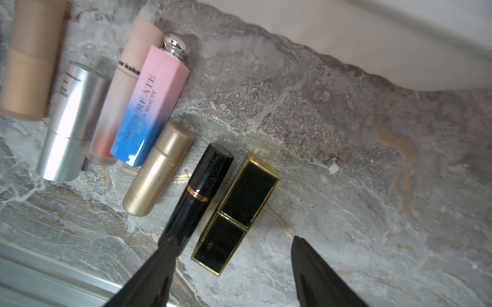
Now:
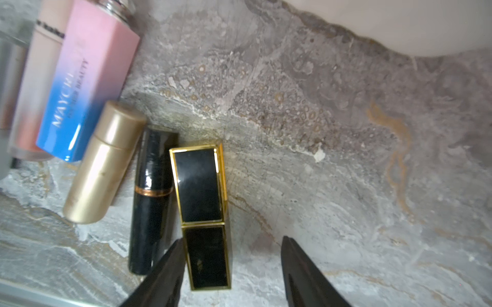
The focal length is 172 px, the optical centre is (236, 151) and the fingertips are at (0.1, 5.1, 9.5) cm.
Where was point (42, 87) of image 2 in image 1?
[118, 110]
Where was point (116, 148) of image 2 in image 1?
[170, 158]
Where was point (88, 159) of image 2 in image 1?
[148, 166]
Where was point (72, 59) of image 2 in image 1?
[144, 90]
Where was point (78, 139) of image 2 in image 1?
[141, 149]
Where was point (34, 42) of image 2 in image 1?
[115, 77]
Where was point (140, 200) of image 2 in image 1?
[184, 201]
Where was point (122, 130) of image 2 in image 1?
[176, 145]
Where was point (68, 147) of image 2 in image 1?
[134, 156]
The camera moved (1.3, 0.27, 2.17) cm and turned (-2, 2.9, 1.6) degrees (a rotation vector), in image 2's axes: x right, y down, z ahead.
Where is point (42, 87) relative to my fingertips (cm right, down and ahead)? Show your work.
Match in image 1: (118, 110)
Lens distortion: small
Without the rotation = (118, 110) rotated by (2, -2.9, -1.6) degrees = (102, 106)
Disparity in x = 102 - 42 = 60 px
Pixels from centre = 102 - 236 = -134 px
Depth = (focal length * move right - pixels from centre * move ahead) / disparity = (172 * 1.3 - (-134) * 2.17) / 60 = (223.6 - (-290.78)) / 60 = 514.38 / 60 = 8.6 cm
Right of the camera ~ -9.7 cm
Down from the camera ~ -3.0 cm
Offset = (right, down, depth) - fingertips = (-9.7, -3.0, 8.6) - (0.1, 5.1, 9.5) = (-9.8, -8.1, -0.9) cm
Is that point where the fingertips would close? no
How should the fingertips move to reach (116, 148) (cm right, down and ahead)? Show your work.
Match in image 1: (170, 158)
Lens distortion: small
Without the rotation = (170, 158) rotated by (2, -2.9, -1.6) degrees = (160, 154)
Disparity in x = 160 - 116 = 44 px
Pixels from centre = 160 - 236 = -76 px
Depth = (focal length * move right - pixels from centre * move ahead) / disparity = (172 * 1.3 - (-76) * 2.17) / 44 = (223.6 - (-164.92)) / 44 = 388.52 / 44 = 8.8 cm
Right of the camera = (x - centre x) * depth / focal length = (116 - 236) * 8.8 / 172 = -6.1 cm
Down from the camera = (y - centre y) * depth / focal length = (148 - 151) * 8.8 / 172 = -0.2 cm
Offset = (right, down, depth) - fingertips = (-6.1, -0.2, 8.8) - (0.1, 5.1, 9.5) = (-6.2, -5.3, -0.7) cm
Is that point where the fingertips would close? no
